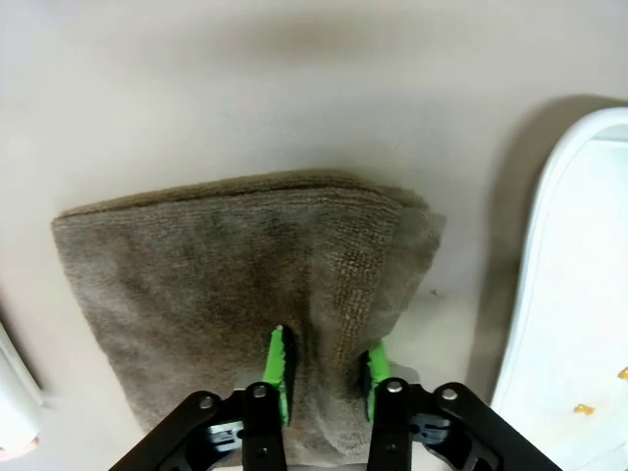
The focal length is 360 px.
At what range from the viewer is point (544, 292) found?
0.496 feet

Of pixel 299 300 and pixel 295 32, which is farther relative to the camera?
pixel 299 300

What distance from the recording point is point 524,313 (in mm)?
152

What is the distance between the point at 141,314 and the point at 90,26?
0.129 meters

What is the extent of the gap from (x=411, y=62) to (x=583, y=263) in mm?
131

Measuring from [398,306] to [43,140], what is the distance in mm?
174

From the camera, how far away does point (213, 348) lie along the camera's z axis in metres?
0.152

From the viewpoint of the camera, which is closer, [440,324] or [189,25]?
[189,25]

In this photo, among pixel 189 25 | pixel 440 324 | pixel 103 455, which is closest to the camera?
pixel 189 25

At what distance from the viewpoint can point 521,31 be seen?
0.356 feet

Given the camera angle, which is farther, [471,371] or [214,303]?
[471,371]

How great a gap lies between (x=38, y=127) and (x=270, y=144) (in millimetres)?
110

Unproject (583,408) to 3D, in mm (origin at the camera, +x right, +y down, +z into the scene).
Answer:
(207, 127, 196)

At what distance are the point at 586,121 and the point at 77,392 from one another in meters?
0.311

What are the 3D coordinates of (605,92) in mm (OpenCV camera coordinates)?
(136, -70, 115)

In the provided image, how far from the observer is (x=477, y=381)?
0.578 feet

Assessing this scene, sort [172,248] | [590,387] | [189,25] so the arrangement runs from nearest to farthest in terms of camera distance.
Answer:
[189,25], [172,248], [590,387]

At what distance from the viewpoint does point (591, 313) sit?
159mm

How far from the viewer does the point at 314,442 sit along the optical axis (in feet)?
0.555

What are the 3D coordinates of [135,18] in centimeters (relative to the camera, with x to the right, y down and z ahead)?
(-6.9, -8.7, 10.7)

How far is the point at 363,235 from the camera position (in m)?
0.124

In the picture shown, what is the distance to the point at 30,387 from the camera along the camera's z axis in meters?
0.162

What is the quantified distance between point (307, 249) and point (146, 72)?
93 millimetres
